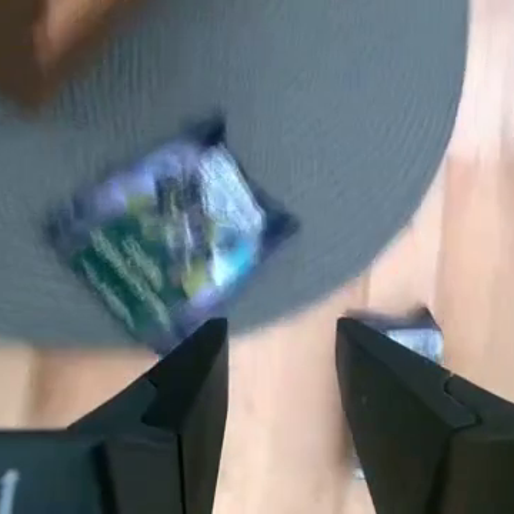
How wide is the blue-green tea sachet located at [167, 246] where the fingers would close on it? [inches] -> 2.6 in
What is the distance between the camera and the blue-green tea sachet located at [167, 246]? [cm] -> 16.0 cm
